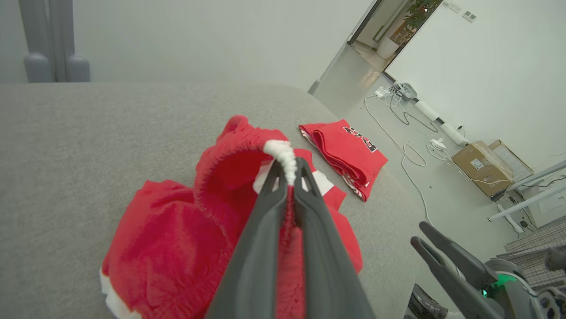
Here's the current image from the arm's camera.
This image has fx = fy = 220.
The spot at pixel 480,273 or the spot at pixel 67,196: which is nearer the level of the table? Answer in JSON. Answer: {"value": "spot at pixel 67,196"}
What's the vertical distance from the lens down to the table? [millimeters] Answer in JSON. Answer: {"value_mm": 200}
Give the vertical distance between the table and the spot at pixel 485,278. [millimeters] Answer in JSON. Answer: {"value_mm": 89}
